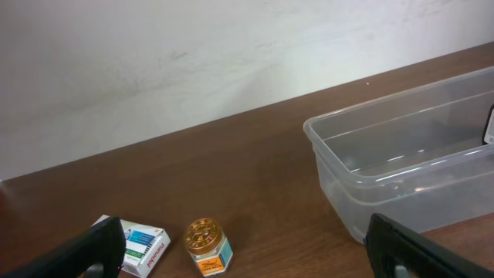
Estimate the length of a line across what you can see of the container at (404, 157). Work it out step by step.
Actual span ≈ 15.9 cm
Edge pixels: (397, 93), (434, 227)
Span in pixels = sqrt((434 - 397)^2 + (227 - 93)^2) = 139 px
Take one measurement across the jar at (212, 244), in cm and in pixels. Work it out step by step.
Actual span ≈ 3.8 cm
Edge pixels: (191, 256), (225, 237)
Span in pixels = sqrt((225 - 191)^2 + (256 - 237)^2) = 39 px
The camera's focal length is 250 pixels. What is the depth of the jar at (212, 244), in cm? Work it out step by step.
Depth = focal length * actual span / span in pixels = 250 * 3.8 / 39 = 24.4 cm
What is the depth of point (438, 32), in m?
0.629
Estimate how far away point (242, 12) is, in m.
0.534
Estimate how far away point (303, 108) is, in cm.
57.2
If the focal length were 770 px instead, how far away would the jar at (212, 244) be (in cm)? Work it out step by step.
Depth = focal length * actual span / span in pixels = 770 * 3.8 / 39 = 75.0 cm
